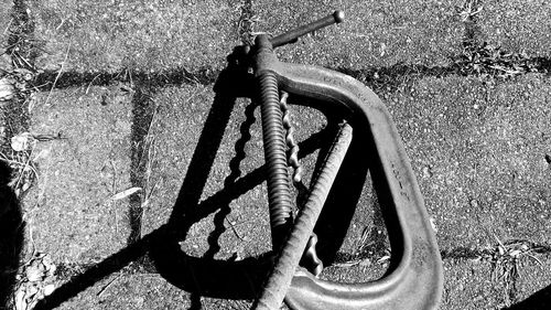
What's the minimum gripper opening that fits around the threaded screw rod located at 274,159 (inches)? 0.7in.
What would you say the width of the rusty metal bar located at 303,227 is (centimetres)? 1.5cm.
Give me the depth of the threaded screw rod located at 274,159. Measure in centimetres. 84.4cm.
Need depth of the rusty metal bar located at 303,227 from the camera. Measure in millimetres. 781mm.
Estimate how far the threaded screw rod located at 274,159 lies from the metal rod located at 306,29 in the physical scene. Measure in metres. 0.166m.
